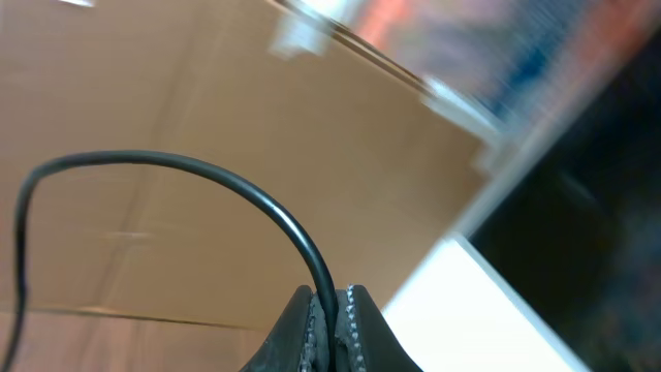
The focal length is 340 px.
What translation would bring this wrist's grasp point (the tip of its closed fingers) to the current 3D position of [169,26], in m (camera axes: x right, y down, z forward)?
(-0.188, -0.218, 0.290)

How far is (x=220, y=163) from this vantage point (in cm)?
50.1

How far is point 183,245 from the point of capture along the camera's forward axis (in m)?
0.570

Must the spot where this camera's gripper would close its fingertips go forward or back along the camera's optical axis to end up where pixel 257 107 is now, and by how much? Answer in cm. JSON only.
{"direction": "forward", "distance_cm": 37.6}

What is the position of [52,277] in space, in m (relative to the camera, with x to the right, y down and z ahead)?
(-0.452, 0.147, 0.535)

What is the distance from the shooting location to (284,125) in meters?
0.498

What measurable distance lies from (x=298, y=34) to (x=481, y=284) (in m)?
0.574

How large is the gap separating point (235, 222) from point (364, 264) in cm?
30.0

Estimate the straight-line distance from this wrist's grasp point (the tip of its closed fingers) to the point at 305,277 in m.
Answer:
0.624

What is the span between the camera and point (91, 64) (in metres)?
0.382

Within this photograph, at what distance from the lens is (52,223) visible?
1.603ft

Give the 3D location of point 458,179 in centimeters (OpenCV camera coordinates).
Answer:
(25.1, -1.4, 67.3)

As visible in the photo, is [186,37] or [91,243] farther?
[91,243]

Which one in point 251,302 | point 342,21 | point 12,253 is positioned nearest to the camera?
point 342,21

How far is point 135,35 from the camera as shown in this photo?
1.246 ft

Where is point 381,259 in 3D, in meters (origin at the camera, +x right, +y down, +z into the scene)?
(0.107, 0.163, 0.742)

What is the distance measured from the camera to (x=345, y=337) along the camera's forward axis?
0.076 meters

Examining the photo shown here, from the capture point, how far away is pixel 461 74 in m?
0.549

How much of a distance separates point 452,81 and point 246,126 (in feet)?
1.119

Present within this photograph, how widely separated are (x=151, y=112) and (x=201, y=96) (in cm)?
6.6

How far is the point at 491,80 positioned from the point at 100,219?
0.668 m

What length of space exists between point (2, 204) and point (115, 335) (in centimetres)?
26.9

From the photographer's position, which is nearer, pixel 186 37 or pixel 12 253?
pixel 186 37

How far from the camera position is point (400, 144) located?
581mm

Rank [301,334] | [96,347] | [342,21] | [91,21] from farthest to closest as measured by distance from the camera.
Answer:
[96,347] → [342,21] → [91,21] → [301,334]

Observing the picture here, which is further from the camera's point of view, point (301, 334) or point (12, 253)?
point (12, 253)

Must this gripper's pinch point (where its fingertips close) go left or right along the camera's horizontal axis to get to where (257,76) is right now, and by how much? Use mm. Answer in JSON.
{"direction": "left", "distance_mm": 100}
